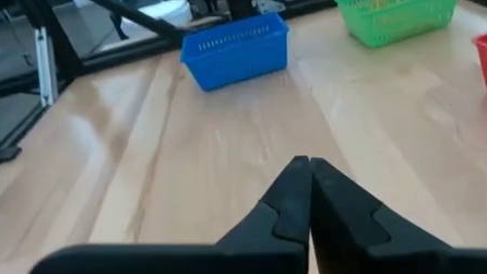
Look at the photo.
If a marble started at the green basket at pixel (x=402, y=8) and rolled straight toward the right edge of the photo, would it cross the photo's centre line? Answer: no
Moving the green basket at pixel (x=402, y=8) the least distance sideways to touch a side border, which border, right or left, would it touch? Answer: right
